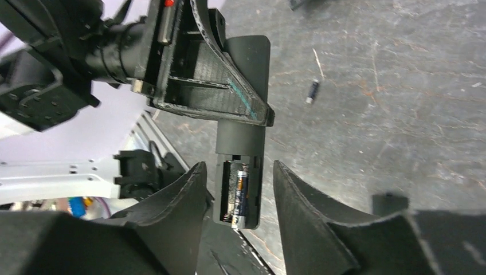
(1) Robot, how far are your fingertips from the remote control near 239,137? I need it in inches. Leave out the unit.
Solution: 1.7
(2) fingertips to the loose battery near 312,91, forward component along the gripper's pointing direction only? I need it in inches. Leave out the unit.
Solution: 9.3
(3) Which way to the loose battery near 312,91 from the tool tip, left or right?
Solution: right
